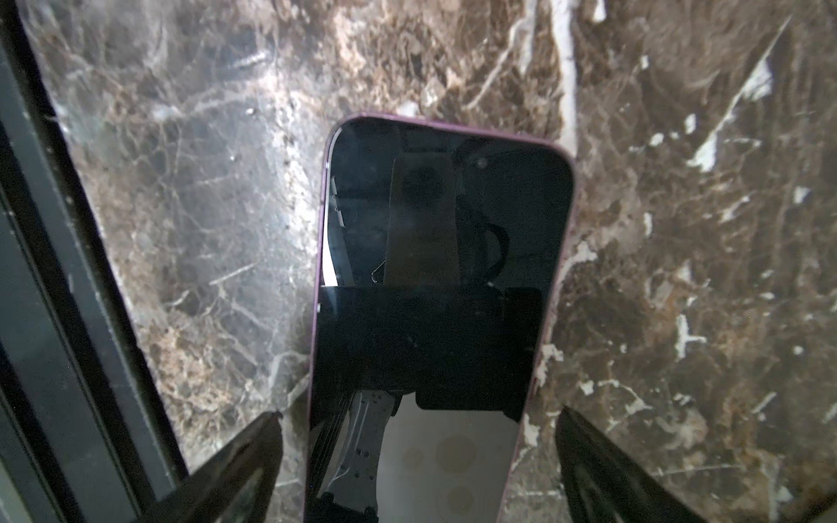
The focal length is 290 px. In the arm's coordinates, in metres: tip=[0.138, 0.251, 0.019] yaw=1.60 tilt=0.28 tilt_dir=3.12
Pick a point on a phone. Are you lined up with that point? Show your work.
Phone: pixel (446, 216)
Spot straight below the gripper: (414, 404)
Gap right in the image ≈ 0.011 m
Gap up in the image ≈ 0.063 m
Image right, in the arm's axes = (cos(yaw), sin(yaw)) = (cos(1.60), sin(1.60)) = (-0.029, 1.000)
Image up, in the arm's axes = (-sin(yaw), cos(yaw)) = (-1.000, -0.029)
Move = gap right × image right + gap up × image up = 0.011 × (-0.029, 1.000) + 0.063 × (-1.000, -0.029) = (-0.063, 0.009) m
Target = tip + move = (0.138, 0.251) + (-0.063, 0.009) = (0.075, 0.260) m
Distance to move = √((-0.063)² + 0.009²) = 0.064 m
Lined up (within 0.02 m)? 0.064 ≥ 0.02, so no
